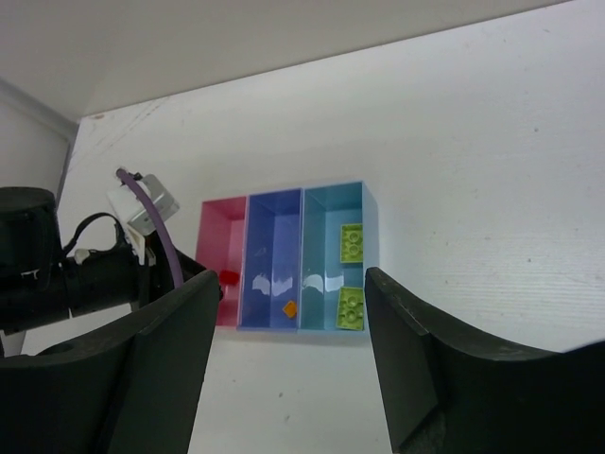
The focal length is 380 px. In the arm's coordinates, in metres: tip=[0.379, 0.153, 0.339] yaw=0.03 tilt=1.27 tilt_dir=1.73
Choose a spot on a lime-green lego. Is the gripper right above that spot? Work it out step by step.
Lime-green lego: pixel (350, 319)
Where the gripper would land: (411, 340)
Gap right in the picture: about -0.062 m
Gap up in the picture: about 0.024 m
Picture right, in the arm's axes = (cos(yaw), sin(yaw)) = (cos(0.03), sin(0.03)) = (1.000, 0.030)
Picture up, in the arm's axes = (-sin(yaw), cos(yaw)) = (-0.030, 1.000)
Move = gap right * picture right + gap up * picture up = -0.062 * (1.000, 0.030) + 0.024 * (-0.030, 1.000) = (-0.063, 0.022) m
Goal = tip + move = (0.379, 0.153) + (-0.063, 0.022) = (0.316, 0.175) m
Distance to move = sqrt((-0.063)^2 + 0.022^2) = 0.067 m
Lined up (within 0.02 m)? 0.067 >= 0.02, so no
